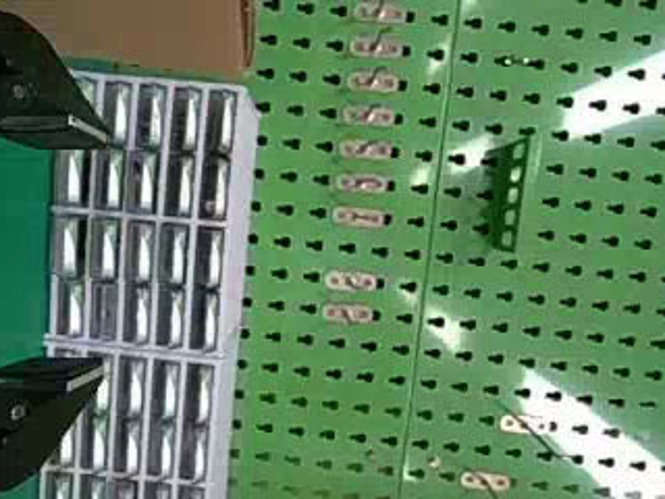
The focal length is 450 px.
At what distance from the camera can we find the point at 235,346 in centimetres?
74.4

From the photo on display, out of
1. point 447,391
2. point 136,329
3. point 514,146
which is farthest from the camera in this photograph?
point 447,391

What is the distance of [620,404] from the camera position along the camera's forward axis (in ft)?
2.679

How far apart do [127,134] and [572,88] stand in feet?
2.292

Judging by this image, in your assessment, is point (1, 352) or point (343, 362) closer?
point (1, 352)

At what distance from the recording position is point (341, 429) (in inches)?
30.92

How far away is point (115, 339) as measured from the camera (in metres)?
0.587

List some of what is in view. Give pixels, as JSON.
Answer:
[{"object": "box", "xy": [158, 32]}]

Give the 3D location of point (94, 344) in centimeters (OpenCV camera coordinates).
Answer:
(-32.3, 12.8, 58.2)

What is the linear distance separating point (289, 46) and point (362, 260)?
375 millimetres

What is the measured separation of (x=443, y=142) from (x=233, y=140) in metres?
0.366

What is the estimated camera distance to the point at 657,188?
0.776m

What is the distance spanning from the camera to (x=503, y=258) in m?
0.773

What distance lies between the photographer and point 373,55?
2.462 feet

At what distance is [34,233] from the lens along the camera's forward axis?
1.746 ft

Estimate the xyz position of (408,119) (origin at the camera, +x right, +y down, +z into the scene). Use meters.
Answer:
(0.124, -0.216, 0.759)

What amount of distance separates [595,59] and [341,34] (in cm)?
41.7

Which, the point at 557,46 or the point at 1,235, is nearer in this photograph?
the point at 1,235
